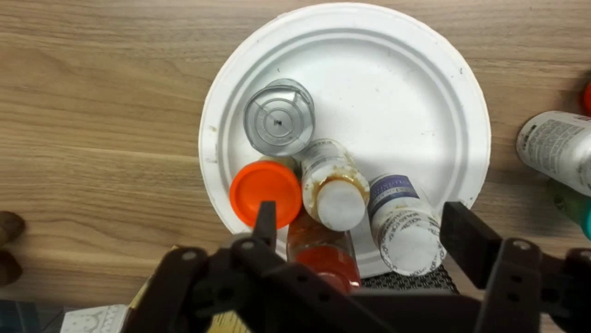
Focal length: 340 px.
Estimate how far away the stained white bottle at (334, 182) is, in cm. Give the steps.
Physical size ≈ 3.8 cm
Edges: (303, 205), (356, 168)
Apparent size = sqrt((356 - 303)^2 + (205 - 168)^2) = 65 px
Distance from the camera = focal length * physical size / apparent size = 340 * 3.8 / 65 = 19.9 cm
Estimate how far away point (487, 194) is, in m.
0.281
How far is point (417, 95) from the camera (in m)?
0.256
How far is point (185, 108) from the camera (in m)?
0.274
